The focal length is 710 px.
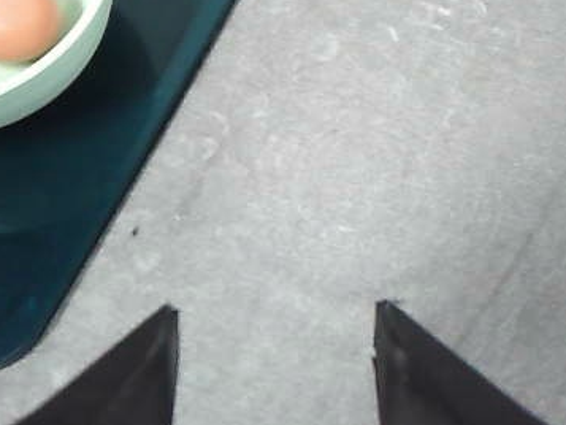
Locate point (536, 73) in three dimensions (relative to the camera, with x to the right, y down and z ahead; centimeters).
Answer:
(11.2, -6.1, 31.5)

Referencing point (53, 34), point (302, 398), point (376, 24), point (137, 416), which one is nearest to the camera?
point (137, 416)

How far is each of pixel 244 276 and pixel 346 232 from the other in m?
0.04

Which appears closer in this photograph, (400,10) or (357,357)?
(357,357)

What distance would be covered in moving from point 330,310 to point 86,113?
0.431 feet

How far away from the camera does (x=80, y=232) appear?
0.923ft

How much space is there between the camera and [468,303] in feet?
0.92

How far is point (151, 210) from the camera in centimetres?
29.1

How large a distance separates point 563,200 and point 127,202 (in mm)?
178

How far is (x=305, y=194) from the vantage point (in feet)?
0.97

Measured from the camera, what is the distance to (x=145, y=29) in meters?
0.32

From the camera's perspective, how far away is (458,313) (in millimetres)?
279

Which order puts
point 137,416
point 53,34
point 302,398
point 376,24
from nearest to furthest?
1. point 137,416
2. point 302,398
3. point 53,34
4. point 376,24

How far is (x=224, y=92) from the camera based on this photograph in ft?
1.02

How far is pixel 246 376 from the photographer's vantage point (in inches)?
10.65

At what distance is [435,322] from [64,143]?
16.6cm

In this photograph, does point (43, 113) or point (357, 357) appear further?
point (43, 113)

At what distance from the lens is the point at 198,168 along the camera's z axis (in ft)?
0.98

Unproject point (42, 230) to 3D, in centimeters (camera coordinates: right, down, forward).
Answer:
(-9.5, 0.7, 28.4)

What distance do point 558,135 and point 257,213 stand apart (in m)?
0.13

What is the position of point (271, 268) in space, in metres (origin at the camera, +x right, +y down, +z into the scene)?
(-0.004, 0.022, 0.284)

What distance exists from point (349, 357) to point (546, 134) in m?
0.13

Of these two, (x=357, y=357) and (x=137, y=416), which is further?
(x=357, y=357)
